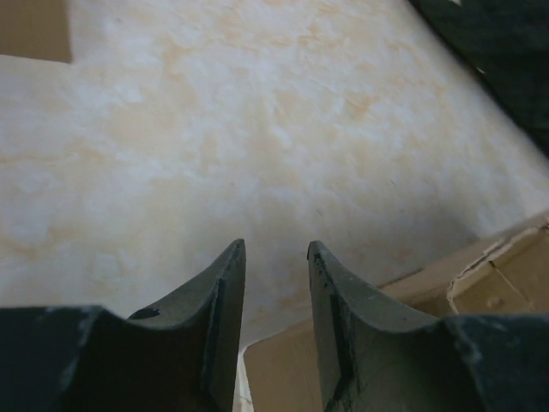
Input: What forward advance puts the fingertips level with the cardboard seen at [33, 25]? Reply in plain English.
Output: Ignoring sideways offset, the cardboard seen at [33, 25] is ahead of the fingertips along the gripper's pointing direction by 15.3 cm.
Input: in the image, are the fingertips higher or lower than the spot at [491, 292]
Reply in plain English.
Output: The fingertips are higher in the image.
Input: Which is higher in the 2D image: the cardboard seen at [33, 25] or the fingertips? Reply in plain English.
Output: The cardboard seen at [33, 25] is higher in the 2D image.
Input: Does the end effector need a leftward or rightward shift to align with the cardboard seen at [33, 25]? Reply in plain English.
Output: Measured against the claw, the cardboard seen at [33, 25] lies left.
